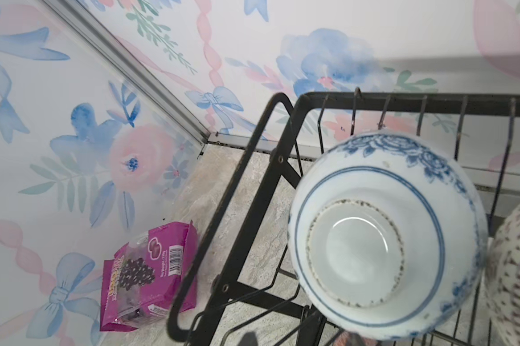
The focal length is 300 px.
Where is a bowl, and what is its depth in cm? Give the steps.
Pixel: (386, 224)
Edge pixels: (330, 320), (440, 151)
Size in the image = √((440 − 330)² + (320 − 151)²) = 202 px
True size ≈ 9.7 cm
Depth = focal length × true size ÷ size in the image = 300 × 9.7 ÷ 202 = 14.4 cm
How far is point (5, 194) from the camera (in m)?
0.451
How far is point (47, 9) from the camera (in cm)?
46.1
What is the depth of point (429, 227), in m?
0.134
